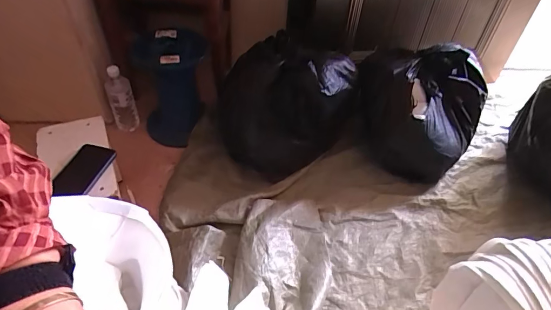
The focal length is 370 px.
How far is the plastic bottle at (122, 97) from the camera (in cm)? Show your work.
Edges: (111, 65), (130, 131)
Real size ≈ 20.2 cm
Size in the image = √((130 - 111)² + (131 - 65)²) = 69 px
Distance from the camera = focal length × real size / size in the image = 370 × 20.2 / 69 = 108.3 cm
